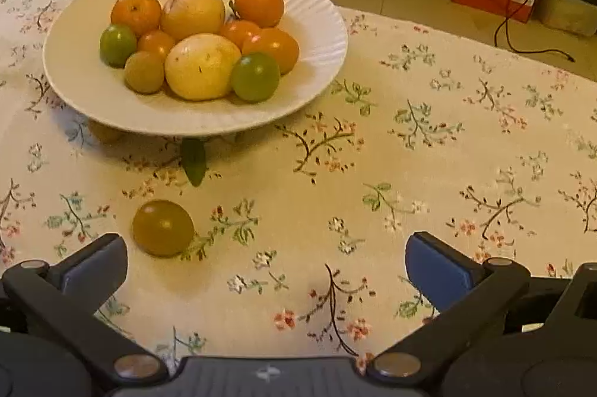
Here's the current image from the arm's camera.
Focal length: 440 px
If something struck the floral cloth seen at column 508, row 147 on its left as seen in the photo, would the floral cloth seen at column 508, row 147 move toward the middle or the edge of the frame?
the edge
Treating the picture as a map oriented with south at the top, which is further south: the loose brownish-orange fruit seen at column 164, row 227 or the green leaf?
the green leaf
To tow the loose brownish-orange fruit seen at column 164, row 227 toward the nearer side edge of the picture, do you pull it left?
yes
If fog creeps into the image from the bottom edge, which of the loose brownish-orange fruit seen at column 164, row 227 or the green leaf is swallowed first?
the loose brownish-orange fruit
